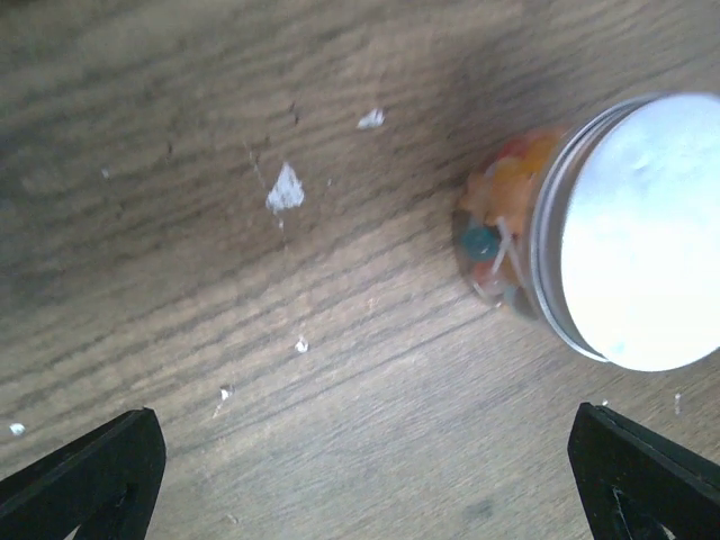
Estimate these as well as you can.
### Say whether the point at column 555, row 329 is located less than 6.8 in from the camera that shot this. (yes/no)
Yes

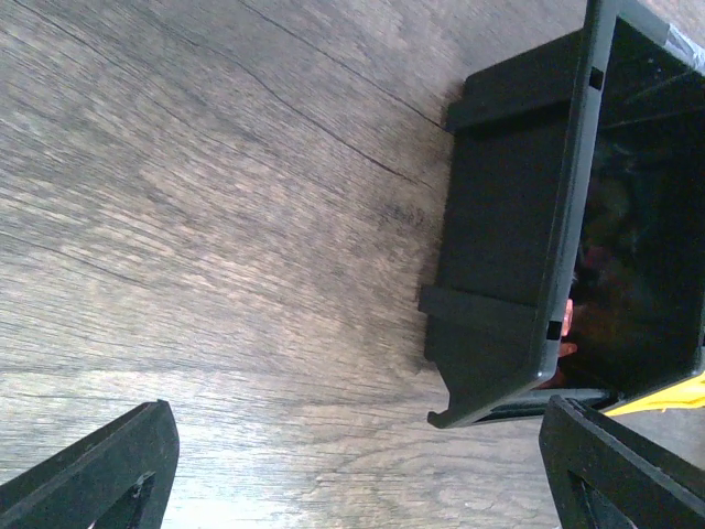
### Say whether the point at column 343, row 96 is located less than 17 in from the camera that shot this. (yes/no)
Yes

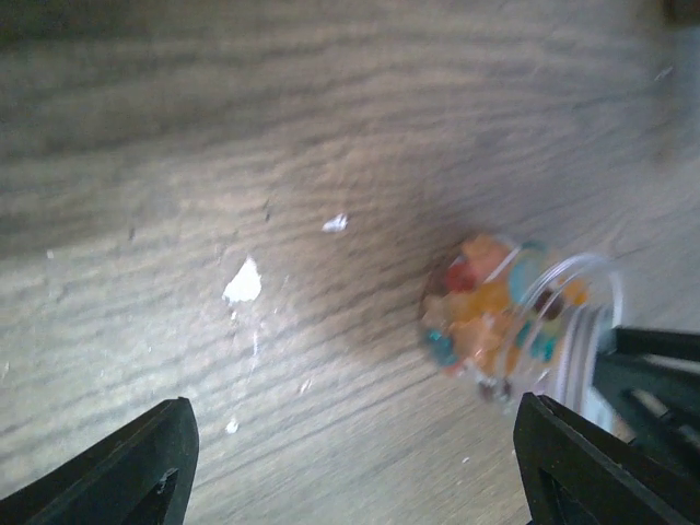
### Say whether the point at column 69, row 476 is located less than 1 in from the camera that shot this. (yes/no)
No

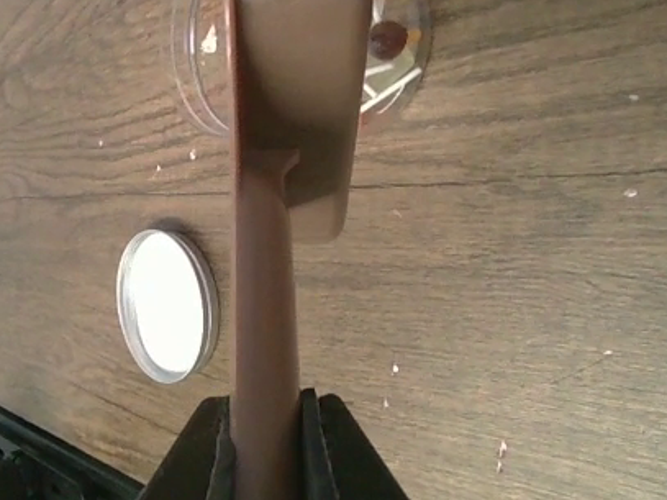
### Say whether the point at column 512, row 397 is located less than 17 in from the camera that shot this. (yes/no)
Yes

